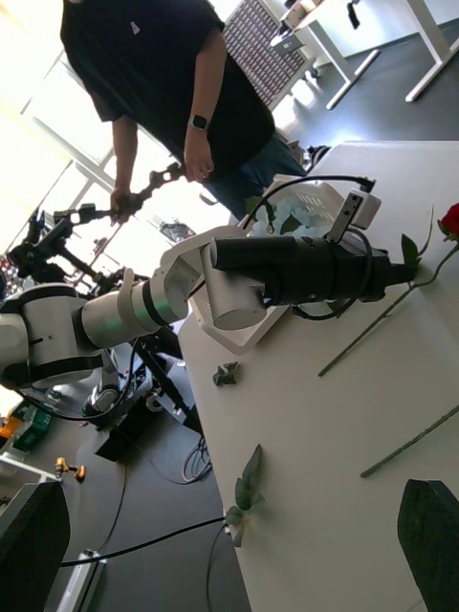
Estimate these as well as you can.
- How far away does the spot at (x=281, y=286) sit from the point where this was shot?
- 445 mm
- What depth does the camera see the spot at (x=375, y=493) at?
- 434 mm
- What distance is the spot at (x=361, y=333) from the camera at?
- 585 mm
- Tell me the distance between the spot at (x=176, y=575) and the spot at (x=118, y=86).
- 1875 mm
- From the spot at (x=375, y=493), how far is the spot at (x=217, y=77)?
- 1104 mm
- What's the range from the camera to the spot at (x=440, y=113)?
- 2017 mm
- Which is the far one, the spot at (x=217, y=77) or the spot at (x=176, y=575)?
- the spot at (x=176, y=575)
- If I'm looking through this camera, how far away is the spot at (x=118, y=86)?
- 1125 mm
